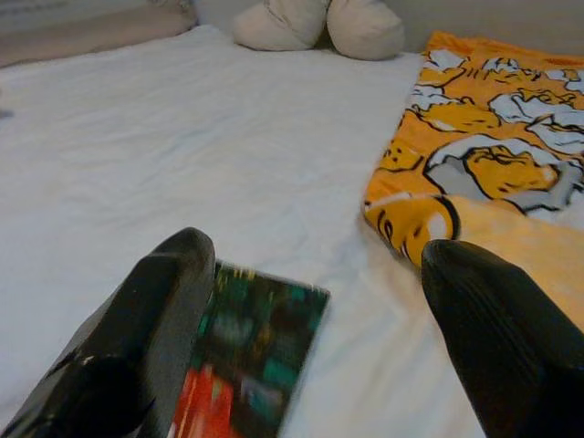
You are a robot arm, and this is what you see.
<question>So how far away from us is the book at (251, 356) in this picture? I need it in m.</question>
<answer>~0.243 meters</answer>
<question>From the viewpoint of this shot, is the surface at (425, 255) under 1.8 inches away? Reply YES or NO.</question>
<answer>NO</answer>
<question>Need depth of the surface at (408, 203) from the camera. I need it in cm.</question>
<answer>~33.9 centimeters</answer>
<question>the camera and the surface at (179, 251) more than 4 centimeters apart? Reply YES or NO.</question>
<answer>YES</answer>
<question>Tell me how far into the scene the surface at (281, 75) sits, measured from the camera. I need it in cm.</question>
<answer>~80.0 centimeters</answer>
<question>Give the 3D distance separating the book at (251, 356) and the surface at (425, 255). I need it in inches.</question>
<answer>~6.8 inches</answer>
